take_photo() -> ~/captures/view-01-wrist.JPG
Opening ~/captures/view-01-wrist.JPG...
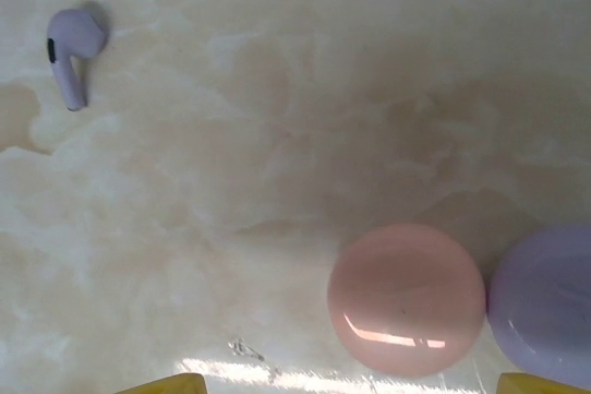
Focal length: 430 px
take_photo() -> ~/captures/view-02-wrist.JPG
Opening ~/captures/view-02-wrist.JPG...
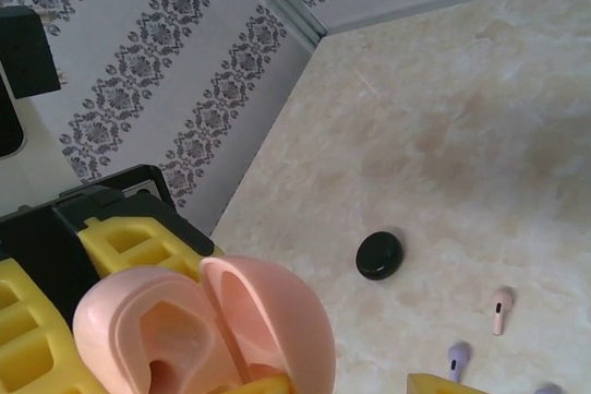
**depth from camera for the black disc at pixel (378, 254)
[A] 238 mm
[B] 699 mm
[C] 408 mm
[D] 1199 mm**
C

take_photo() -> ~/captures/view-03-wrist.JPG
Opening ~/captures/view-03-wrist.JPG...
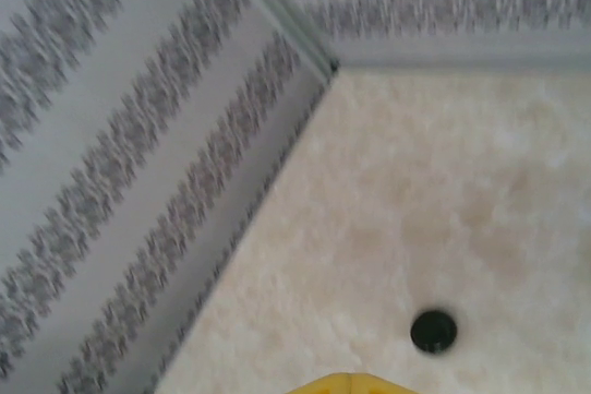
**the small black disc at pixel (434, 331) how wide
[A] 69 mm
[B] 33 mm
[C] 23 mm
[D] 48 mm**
D

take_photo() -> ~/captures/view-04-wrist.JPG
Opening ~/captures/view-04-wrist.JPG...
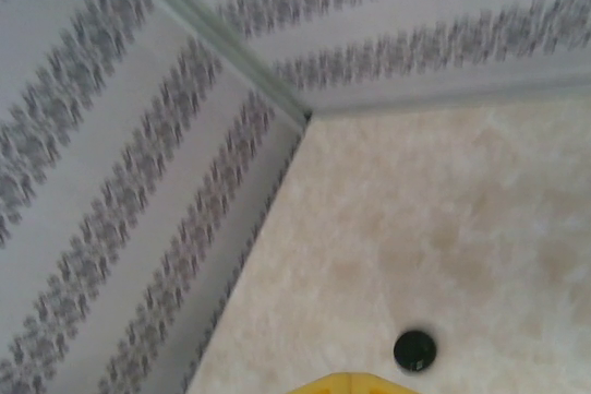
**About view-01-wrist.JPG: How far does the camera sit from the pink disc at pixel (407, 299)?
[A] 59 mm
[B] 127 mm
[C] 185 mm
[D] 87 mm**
B

